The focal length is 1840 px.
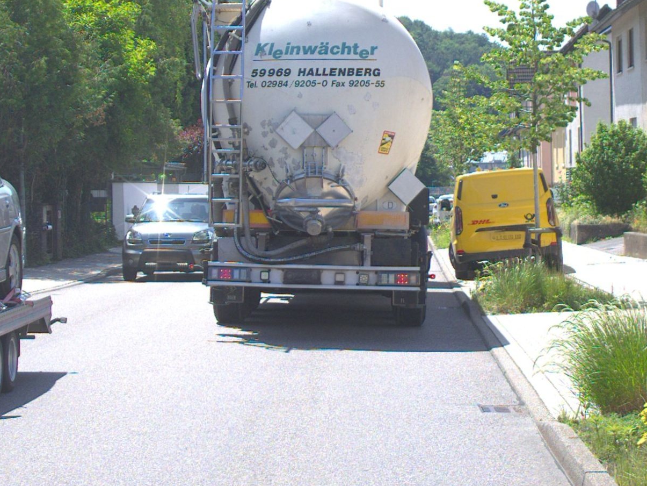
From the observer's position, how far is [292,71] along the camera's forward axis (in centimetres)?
1910

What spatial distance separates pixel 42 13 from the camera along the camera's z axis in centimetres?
3551

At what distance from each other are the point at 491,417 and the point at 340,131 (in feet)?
21.9

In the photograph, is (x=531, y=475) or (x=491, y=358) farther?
(x=491, y=358)

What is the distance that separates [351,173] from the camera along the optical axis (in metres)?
19.1

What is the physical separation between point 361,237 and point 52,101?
14.4m

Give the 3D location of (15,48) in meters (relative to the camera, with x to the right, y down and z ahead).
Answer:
(-5.81, -3.64, 34.56)

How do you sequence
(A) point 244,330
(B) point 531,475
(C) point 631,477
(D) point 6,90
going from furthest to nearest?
(D) point 6,90 > (A) point 244,330 > (B) point 531,475 > (C) point 631,477

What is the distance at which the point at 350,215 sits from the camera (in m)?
19.1

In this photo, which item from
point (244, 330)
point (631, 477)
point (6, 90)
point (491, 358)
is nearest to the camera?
point (631, 477)

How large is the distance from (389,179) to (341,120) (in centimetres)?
92

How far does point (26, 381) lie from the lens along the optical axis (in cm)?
1405

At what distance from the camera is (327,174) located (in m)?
19.0

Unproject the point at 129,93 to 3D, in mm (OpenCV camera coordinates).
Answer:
(-4343, -3320, 41173)

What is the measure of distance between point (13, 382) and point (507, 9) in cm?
1309

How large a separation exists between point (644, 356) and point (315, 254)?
319 inches

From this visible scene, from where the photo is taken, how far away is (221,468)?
34.3ft

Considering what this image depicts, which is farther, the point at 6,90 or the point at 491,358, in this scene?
the point at 6,90

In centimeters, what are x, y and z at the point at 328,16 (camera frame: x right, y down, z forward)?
(5, -235, 1926)

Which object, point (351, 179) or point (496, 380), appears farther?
point (351, 179)

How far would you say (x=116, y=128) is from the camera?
41.0m

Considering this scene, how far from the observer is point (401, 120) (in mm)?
19262

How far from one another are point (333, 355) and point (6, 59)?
18541mm
